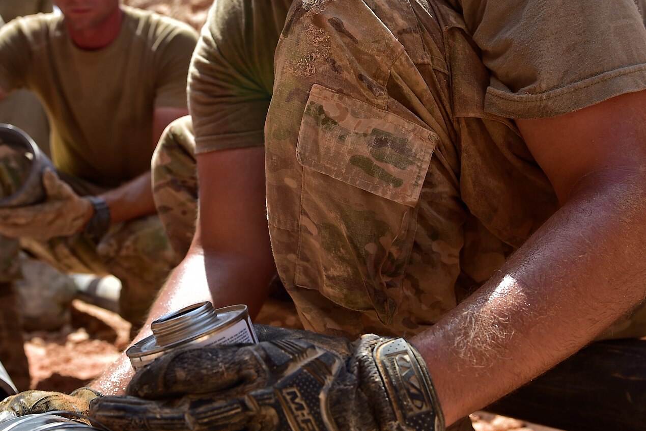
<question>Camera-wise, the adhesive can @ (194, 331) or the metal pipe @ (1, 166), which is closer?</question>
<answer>adhesive can</answer>
